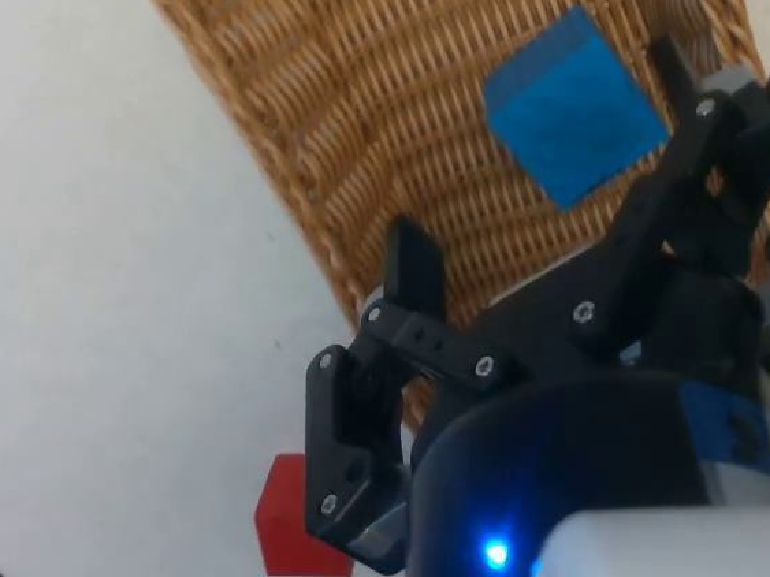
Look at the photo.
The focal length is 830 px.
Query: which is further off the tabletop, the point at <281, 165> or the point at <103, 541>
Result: point at <281, 165>
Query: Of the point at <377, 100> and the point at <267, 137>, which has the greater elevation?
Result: point at <267, 137>
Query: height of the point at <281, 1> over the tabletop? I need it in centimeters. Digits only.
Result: 2.1
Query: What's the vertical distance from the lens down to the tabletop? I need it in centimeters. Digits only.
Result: 35.9
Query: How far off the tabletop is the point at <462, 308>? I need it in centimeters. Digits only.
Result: 1.6
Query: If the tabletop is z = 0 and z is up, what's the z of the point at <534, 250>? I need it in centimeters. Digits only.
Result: 1.7
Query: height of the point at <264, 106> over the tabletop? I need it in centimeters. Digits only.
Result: 5.6
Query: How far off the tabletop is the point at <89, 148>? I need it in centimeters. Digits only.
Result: 0.0
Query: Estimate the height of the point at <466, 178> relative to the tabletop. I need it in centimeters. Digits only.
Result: 1.5
